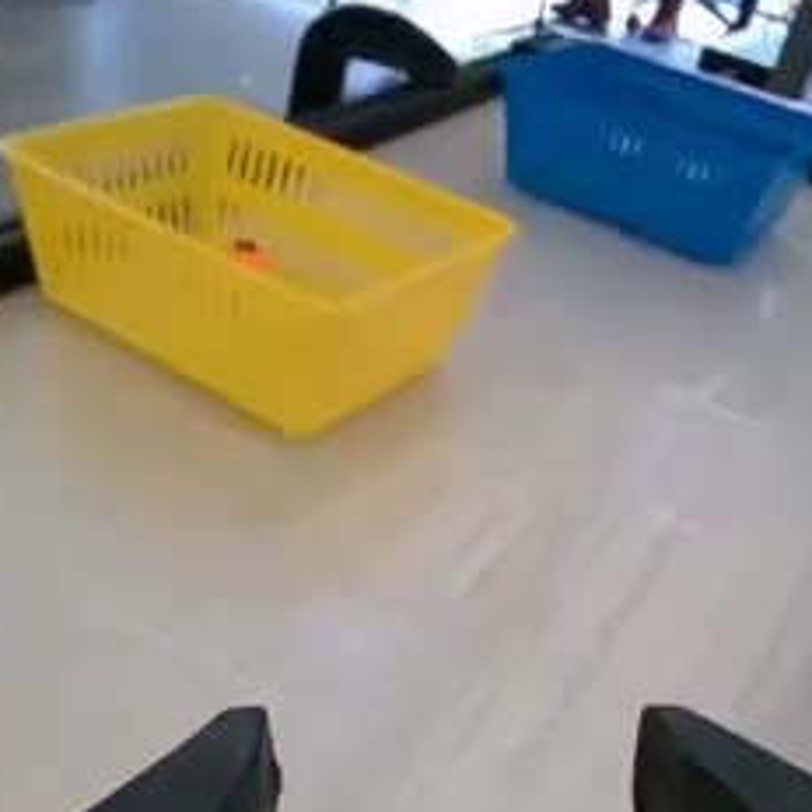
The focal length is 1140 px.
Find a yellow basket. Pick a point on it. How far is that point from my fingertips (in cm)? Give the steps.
Where the fingertips would meet: pixel (455, 764), depth ≈ 11.0 cm
Yellow basket: pixel (288, 295), depth ≈ 34.7 cm
Ahead = object depth - fingertip depth = 34.7 - 11.0 = 23.7 cm
Right of the fingertips ≈ -2.9 cm
Down from the fingertips ≈ -10.2 cm
Straight-line distance = √(ahead² + right² + down²) = √(23.7² + (-2.9)² + (-10.2)²) = 26.0 cm
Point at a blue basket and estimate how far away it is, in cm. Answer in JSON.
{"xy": [656, 148], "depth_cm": 55.1}
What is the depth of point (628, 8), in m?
3.50
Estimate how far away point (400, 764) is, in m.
0.28
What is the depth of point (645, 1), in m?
3.48
